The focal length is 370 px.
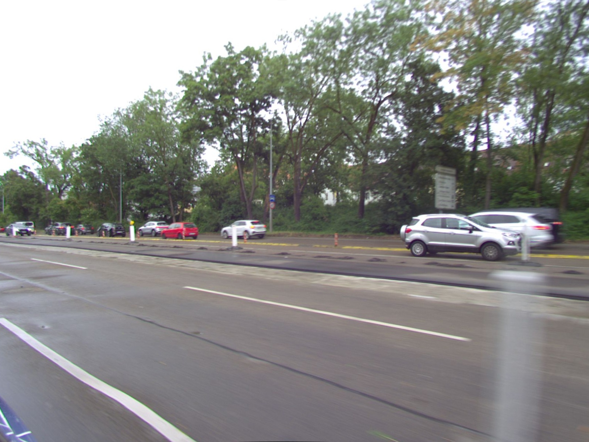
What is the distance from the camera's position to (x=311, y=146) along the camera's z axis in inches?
1427

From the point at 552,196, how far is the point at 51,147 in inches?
2959

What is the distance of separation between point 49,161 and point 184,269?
71404 millimetres

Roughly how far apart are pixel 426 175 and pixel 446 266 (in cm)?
1995

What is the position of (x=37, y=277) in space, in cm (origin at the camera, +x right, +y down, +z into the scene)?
(-721, 154, 1014)

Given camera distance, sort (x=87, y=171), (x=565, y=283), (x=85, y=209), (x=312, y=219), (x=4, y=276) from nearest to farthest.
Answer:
1. (x=565, y=283)
2. (x=4, y=276)
3. (x=312, y=219)
4. (x=87, y=171)
5. (x=85, y=209)

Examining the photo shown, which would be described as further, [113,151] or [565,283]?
[113,151]

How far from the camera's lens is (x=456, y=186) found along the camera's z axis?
2422 cm

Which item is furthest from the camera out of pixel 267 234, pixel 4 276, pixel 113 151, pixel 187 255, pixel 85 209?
pixel 85 209

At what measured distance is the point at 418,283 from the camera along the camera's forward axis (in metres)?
8.72

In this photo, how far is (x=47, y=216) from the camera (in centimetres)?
6756

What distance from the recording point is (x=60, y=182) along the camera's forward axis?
190ft

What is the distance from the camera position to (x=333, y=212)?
3288 centimetres

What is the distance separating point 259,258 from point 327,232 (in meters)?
15.7

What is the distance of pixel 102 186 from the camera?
5254cm

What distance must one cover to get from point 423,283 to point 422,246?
5.80m

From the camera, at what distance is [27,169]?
70876 millimetres

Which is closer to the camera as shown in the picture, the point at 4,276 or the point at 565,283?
the point at 565,283

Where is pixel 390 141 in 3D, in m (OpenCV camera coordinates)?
(6.18, -4.98, 23.87)

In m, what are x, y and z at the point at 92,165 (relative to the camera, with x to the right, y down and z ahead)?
(-31.39, -8.38, 56.12)

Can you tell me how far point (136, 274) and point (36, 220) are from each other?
74543 millimetres

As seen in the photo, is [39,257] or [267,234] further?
[267,234]

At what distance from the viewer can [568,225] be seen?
14112mm
